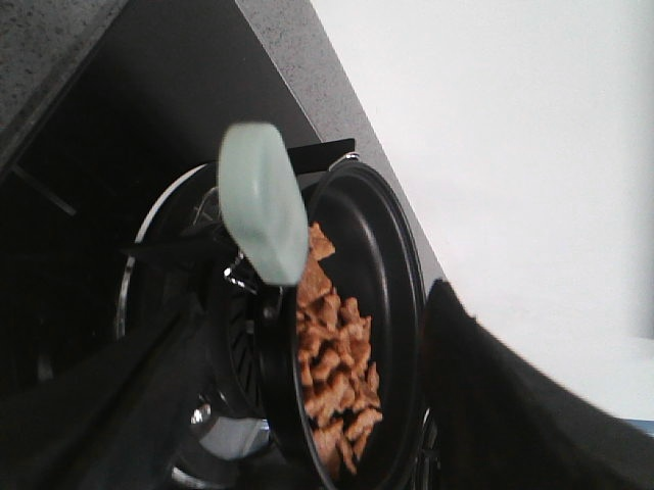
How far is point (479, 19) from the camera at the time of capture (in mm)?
409

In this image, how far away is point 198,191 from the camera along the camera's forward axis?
0.25 metres

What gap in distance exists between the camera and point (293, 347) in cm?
18.4

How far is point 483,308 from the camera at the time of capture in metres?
0.82

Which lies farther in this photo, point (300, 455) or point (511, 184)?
point (511, 184)

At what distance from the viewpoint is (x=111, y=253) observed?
221mm

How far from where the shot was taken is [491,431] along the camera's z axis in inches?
3.31

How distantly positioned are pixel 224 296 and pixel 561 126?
38.1cm

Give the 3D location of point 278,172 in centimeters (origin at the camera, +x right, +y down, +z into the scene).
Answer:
(-1.3, -1.4, 13.5)

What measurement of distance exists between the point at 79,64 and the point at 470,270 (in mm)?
617

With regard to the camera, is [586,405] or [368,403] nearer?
[586,405]

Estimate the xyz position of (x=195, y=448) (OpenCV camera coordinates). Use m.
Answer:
(-0.063, 0.107, 0.239)

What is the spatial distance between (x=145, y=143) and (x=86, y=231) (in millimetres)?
55

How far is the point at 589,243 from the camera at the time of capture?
0.61 meters

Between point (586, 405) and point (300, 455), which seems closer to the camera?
point (586, 405)

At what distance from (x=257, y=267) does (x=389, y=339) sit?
19.2cm

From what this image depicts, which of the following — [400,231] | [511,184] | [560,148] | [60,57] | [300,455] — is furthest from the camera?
[511,184]

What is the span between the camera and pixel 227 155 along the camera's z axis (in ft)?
0.39

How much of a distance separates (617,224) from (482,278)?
0.700ft

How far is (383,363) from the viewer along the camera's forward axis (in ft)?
1.02

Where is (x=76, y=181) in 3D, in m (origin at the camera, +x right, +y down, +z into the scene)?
(-0.105, -0.017, 0.210)

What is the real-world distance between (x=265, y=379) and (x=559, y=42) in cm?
36.3

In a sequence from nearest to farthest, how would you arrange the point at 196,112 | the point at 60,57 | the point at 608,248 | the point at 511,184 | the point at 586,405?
1. the point at 586,405
2. the point at 60,57
3. the point at 196,112
4. the point at 511,184
5. the point at 608,248
